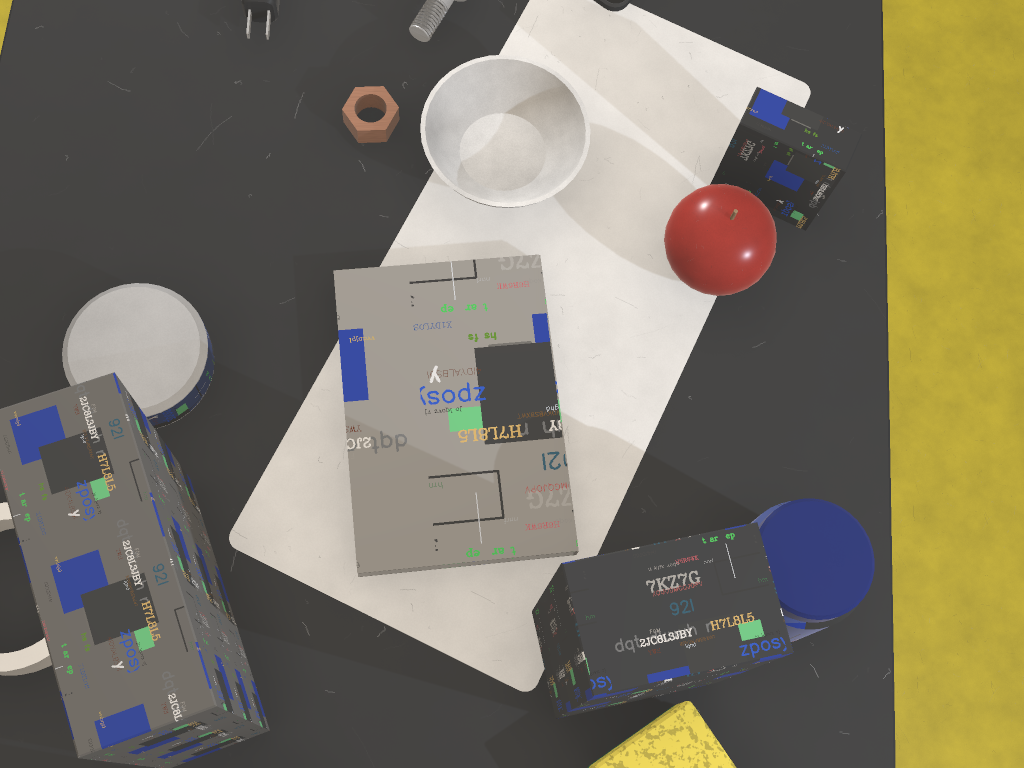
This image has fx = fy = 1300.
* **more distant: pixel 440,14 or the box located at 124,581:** Pixel 440,14
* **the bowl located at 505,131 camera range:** 86.4 centimetres
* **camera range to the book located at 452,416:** 79.1 centimetres
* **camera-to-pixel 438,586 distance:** 77.3 centimetres
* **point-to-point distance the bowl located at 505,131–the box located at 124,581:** 42.9 centimetres
